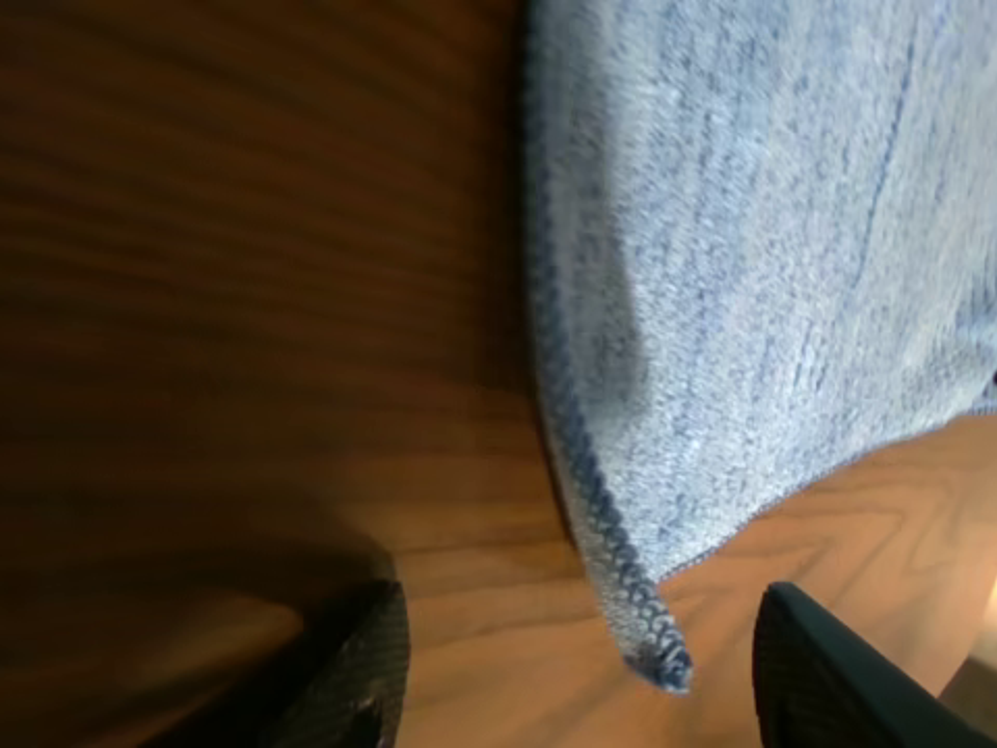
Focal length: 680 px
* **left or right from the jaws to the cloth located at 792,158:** right
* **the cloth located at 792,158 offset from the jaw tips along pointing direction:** 7.4 cm
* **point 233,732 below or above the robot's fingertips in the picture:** below
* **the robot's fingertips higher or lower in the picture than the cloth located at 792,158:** lower
